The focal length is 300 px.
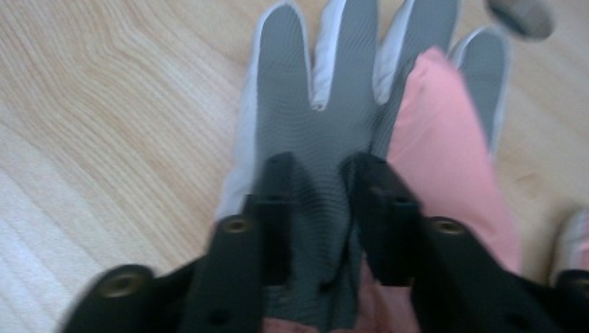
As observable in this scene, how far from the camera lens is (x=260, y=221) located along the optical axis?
72mm

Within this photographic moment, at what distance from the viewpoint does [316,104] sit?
11.5cm

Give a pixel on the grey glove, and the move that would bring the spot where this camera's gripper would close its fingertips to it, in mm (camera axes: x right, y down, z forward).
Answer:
(313, 97), offset (-1, -33, 4)

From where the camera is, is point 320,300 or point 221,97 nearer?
point 320,300

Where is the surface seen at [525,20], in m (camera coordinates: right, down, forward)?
(0.151, -0.095, 0.195)

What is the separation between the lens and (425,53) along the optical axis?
11.8cm

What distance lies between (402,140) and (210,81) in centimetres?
8.7

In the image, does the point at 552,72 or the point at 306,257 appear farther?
the point at 552,72

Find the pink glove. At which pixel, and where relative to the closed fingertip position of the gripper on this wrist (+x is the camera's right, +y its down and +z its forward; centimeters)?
(445,151), offset (4.5, -1.2, -0.5)

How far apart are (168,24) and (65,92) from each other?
0.179 ft

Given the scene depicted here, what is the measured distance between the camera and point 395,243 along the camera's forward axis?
0.073 m

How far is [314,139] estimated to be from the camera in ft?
0.348

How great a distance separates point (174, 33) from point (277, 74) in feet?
0.229

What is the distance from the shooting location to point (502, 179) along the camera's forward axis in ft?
0.484

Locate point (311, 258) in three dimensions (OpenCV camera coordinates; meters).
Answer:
(0.005, 0.027, 0.089)

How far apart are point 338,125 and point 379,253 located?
52 millimetres

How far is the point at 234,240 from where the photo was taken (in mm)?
64

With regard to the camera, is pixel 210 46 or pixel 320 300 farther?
pixel 210 46

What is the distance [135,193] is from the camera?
4.49 inches
